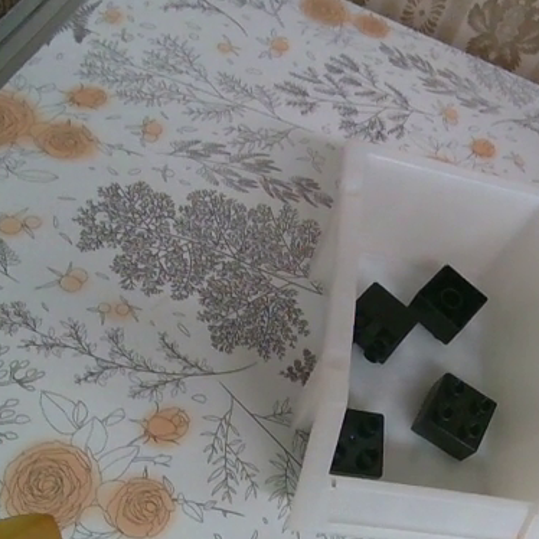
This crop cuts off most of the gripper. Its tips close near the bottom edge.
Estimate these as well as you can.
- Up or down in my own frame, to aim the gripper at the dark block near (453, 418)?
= down
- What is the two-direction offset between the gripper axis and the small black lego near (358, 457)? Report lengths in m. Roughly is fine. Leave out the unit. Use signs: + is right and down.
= (0.01, 0.10)
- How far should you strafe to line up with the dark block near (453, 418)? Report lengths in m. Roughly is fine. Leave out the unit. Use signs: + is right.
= 0.06
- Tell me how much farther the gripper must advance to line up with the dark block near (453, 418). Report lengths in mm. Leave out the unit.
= 170
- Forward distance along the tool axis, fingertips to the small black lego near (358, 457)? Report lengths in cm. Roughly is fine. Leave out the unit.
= 15
